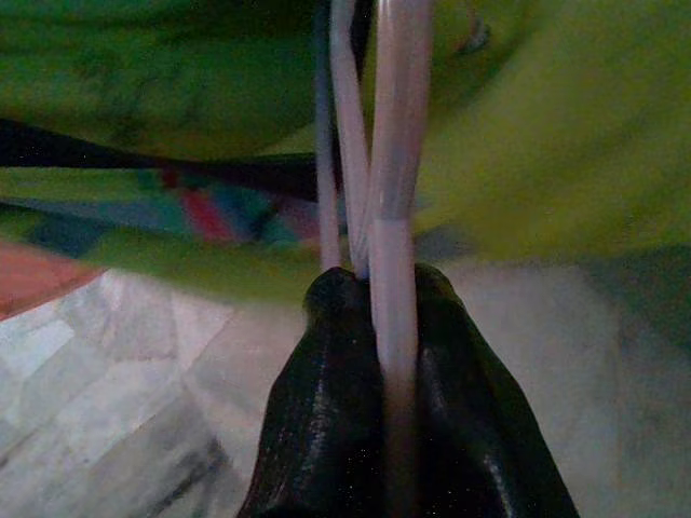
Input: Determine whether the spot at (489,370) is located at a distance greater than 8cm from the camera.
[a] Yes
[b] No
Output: [b] No
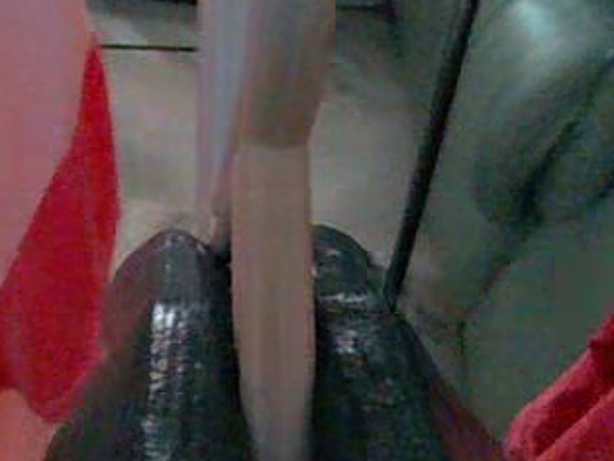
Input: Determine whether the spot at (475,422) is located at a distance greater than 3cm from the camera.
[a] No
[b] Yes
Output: [b] Yes
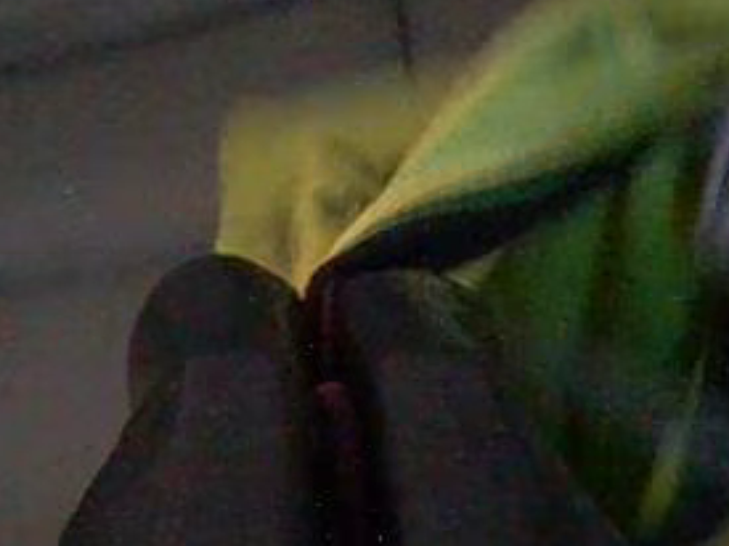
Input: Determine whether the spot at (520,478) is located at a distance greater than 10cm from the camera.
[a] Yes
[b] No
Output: [b] No
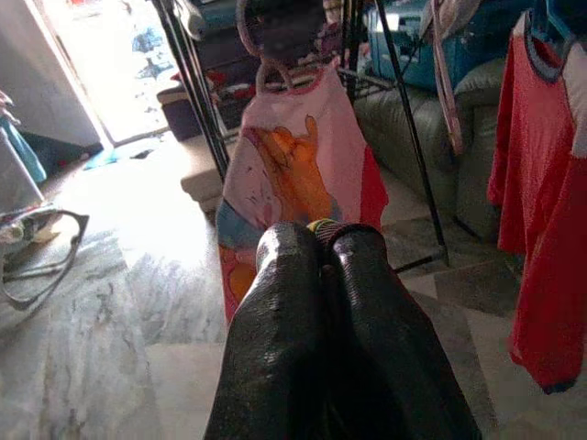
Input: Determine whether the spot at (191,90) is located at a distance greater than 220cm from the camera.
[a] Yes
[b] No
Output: [b] No
